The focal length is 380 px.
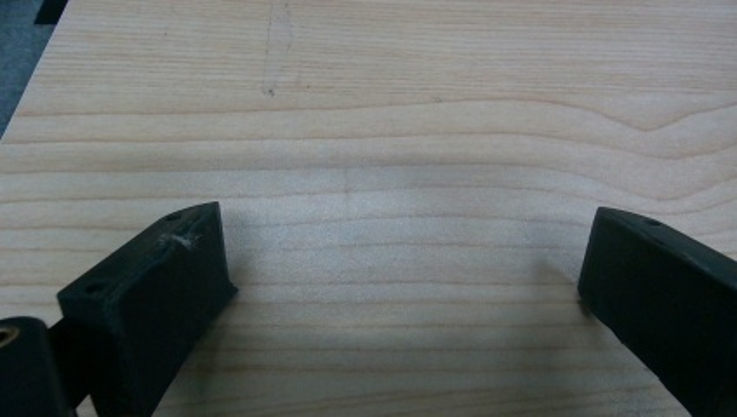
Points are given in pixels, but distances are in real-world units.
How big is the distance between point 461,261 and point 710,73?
0.376 feet

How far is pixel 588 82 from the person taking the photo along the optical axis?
5.04 inches

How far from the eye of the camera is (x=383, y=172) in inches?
4.44

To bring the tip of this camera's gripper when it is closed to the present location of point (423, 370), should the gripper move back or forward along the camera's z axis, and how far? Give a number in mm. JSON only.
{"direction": "back", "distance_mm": 23}

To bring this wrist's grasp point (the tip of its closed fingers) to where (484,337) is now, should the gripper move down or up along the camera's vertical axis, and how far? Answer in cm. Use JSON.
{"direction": "down", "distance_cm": 2.5}

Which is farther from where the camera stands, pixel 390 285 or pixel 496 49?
pixel 496 49

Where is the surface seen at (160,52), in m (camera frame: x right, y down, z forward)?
(-0.074, -0.055, 0.133)

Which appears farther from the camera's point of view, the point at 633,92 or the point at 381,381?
the point at 633,92

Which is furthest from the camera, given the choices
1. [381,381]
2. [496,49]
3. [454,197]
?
[496,49]

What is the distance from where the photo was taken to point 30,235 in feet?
0.34

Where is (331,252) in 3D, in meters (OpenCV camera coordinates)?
(-0.010, 0.012, 0.102)

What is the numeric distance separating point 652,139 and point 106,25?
0.635 feet

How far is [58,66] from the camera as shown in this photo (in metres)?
0.13

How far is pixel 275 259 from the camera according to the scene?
0.10m

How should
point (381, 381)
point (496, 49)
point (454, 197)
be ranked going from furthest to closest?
point (496, 49) > point (454, 197) > point (381, 381)

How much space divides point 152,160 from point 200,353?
0.06m

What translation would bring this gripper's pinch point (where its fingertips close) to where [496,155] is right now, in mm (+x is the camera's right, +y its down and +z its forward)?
(29, -24, 2)

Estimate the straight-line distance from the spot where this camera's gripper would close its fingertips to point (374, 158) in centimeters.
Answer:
2.4

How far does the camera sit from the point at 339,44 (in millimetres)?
135

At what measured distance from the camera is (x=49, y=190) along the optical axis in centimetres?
11.0

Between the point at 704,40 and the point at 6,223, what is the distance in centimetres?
23.6

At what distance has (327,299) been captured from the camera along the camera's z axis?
0.10m

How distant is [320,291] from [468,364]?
4.1 cm

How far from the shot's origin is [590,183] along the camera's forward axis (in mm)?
111

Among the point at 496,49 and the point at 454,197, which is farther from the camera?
the point at 496,49

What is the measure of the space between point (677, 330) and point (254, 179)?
102mm

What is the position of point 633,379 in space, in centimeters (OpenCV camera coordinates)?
(6.3, 4.1, 8.9)
